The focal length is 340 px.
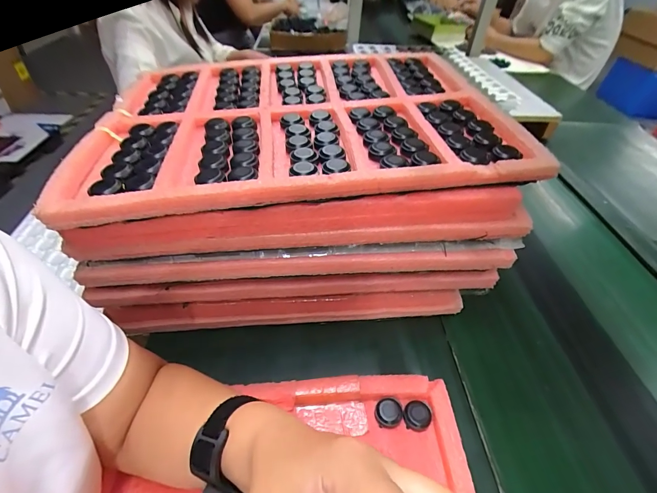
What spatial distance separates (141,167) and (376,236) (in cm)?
25.5

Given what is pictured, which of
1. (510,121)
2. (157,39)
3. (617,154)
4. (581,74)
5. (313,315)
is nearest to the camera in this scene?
(510,121)

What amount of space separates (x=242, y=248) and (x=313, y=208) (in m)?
0.091

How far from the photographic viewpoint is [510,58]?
126.5cm

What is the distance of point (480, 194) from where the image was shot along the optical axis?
1.130 feet

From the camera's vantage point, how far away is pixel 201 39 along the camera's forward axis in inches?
40.47

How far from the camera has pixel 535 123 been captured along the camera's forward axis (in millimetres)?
833

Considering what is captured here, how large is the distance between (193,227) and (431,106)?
327 millimetres

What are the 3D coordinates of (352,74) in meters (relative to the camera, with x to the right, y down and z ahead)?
(0.038, -0.268, 0.527)

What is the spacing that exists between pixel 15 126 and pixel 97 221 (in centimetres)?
238.7

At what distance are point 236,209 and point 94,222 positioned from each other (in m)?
0.128

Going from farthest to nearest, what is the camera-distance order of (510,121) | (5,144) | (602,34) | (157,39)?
(5,144)
(602,34)
(157,39)
(510,121)

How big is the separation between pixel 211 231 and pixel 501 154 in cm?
31.3

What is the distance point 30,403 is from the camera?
219 mm

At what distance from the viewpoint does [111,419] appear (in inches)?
10.99

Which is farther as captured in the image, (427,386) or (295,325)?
(295,325)

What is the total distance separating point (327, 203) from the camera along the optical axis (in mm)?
336

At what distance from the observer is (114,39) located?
2.492 ft

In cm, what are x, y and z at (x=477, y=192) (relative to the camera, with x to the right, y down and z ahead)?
(15.2, -5.5, 34.5)

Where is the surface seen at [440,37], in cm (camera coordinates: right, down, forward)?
(45.1, -84.4, 136.7)

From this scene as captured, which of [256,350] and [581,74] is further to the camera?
[581,74]

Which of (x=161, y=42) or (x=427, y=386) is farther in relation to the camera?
(x=161, y=42)

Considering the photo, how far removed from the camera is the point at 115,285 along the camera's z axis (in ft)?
1.264
